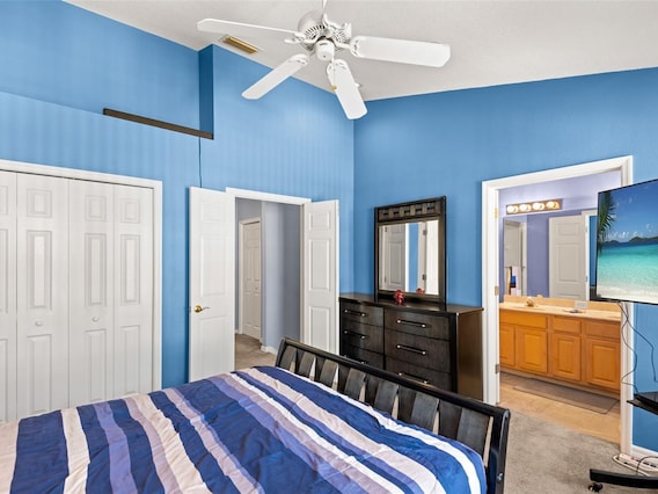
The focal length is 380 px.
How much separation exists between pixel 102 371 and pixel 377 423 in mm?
2316

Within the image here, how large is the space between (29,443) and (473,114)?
13.0ft

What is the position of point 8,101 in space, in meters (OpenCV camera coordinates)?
(-2.12, -0.97, 2.55)

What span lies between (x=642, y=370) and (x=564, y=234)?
2097 millimetres

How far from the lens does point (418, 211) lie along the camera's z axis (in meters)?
4.08

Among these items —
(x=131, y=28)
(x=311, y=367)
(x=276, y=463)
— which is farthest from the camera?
(x=131, y=28)

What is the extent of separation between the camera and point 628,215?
7.48ft

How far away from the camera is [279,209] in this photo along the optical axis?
18.5ft

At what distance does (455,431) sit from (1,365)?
9.17 feet

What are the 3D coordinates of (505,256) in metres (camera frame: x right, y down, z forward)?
(2.24, 0.12, 4.79)

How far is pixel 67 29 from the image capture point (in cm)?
296

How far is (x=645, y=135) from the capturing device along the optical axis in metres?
2.66

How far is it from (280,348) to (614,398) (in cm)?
344

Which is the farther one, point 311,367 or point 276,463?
point 311,367

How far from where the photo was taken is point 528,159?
3.31m

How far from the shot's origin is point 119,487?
3.89ft

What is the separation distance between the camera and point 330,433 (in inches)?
60.0

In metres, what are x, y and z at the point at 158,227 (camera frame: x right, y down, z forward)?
(-1.42, -0.16, 3.18)

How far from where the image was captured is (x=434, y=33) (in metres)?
2.77

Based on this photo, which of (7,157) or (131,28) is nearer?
(7,157)

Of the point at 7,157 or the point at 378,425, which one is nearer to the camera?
the point at 378,425

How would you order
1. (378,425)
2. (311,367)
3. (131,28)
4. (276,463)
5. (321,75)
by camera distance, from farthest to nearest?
(321,75) > (131,28) > (311,367) > (378,425) > (276,463)

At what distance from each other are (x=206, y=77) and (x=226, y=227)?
1.45 meters
